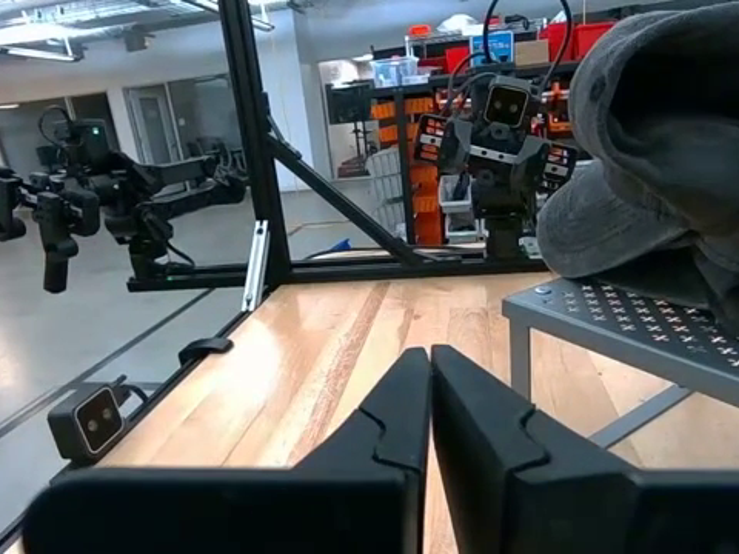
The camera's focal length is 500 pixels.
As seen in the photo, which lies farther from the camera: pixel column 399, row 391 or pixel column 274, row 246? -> pixel column 274, row 246
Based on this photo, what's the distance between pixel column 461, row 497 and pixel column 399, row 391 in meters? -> 0.020
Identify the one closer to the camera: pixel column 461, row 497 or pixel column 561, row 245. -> pixel column 461, row 497
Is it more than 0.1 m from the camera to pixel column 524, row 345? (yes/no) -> yes
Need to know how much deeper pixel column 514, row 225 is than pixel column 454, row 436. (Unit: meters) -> 0.672
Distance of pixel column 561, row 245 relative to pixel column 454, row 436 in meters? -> 0.252
